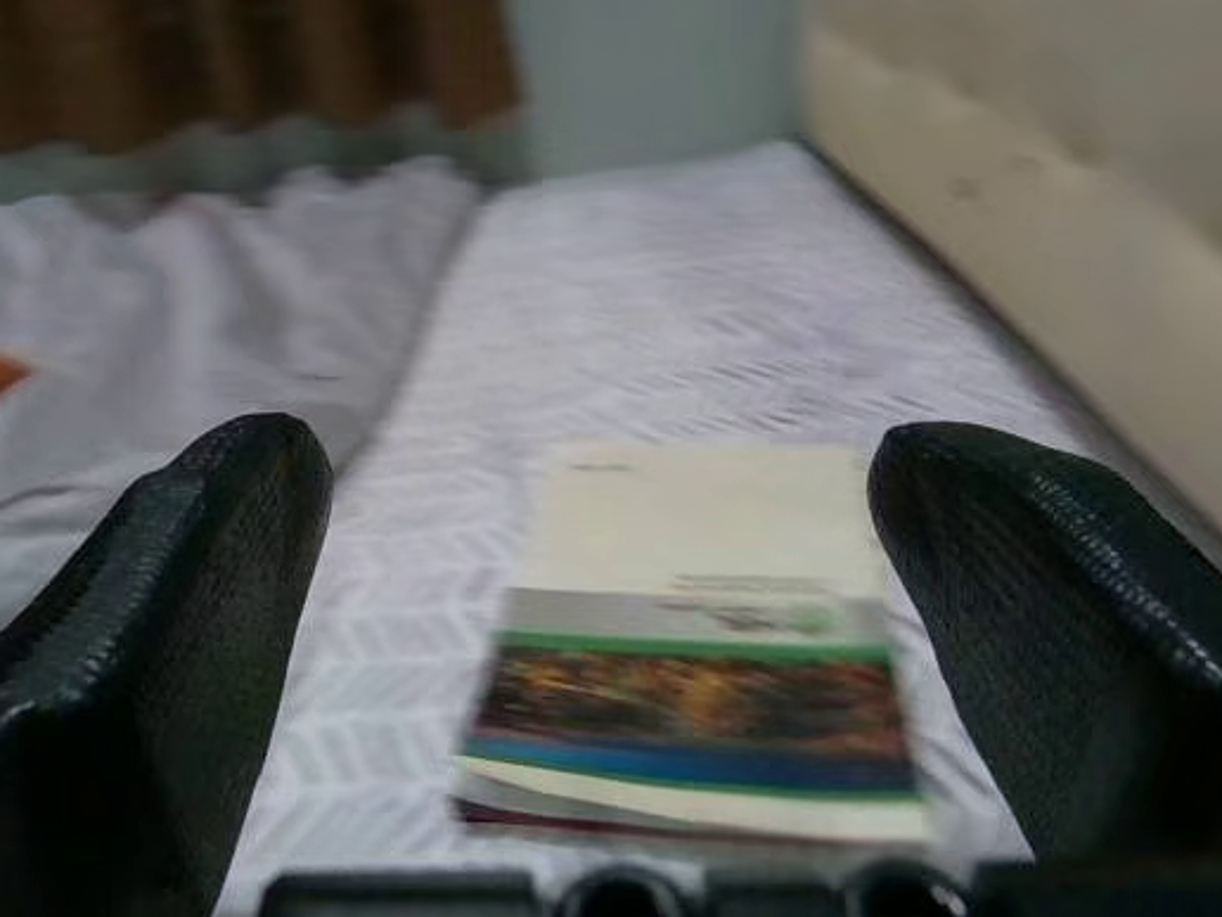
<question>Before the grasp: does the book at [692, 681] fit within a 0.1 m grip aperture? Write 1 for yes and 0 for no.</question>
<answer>0</answer>
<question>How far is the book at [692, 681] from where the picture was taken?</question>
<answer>Roughly 46.7 cm.</answer>
